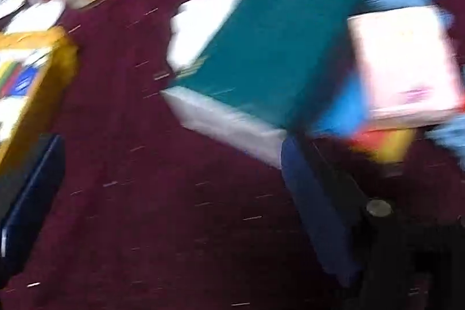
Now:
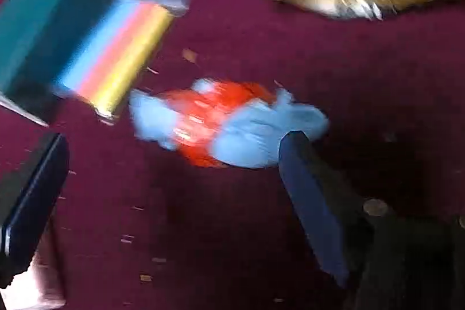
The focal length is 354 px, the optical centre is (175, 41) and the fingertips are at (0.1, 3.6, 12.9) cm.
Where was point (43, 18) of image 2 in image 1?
[320, 44]
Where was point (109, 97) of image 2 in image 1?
[395, 146]
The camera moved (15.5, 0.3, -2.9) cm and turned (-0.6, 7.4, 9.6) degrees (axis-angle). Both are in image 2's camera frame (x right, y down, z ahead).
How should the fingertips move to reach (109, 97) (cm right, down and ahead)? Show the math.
Match in image 1: (395, 146)
Lens distortion: too large to triangulate
Depth ≈ 21.8 cm
Right of the camera = (x − centre x) × depth ÷ focal length = (109 − 175) × 21.8 ÷ 354 = -4.1 cm
Down from the camera = (y − centre y) × depth ÷ focal length = (97 − 41) × 21.8 ÷ 354 = 3.4 cm
Offset = (right, down, depth) − fingertips = (-4.1, 3.4, 21.8) − (0.1, 3.6, 12.9) = (-4.2, -0.2, 8.9) cm
Between the fingers? no
